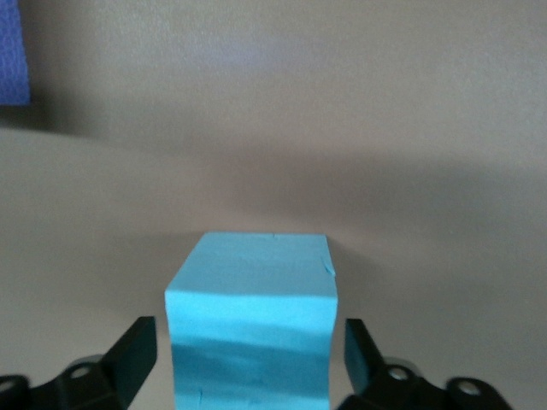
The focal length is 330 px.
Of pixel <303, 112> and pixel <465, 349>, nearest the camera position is pixel <303, 112>.
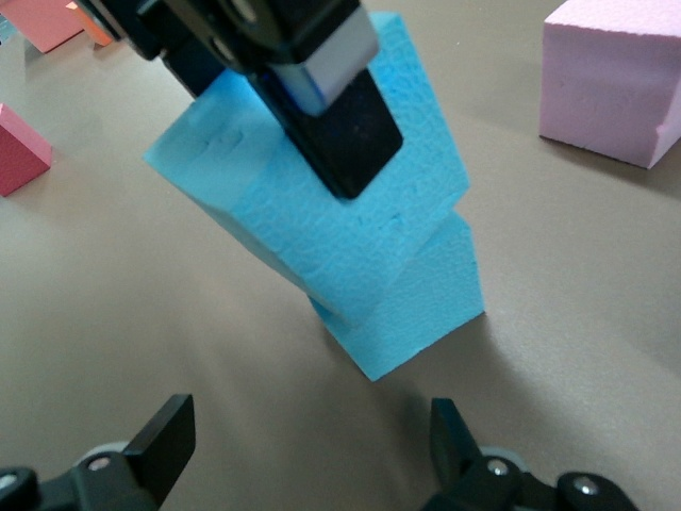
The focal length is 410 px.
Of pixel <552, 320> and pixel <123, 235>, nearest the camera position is pixel <552, 320>.
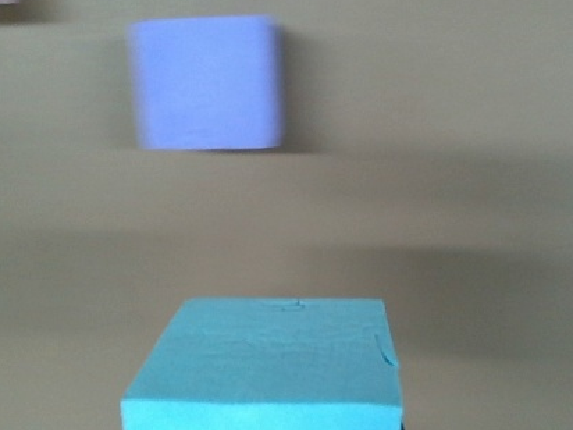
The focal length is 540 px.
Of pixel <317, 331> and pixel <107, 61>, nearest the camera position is pixel <317, 331>.
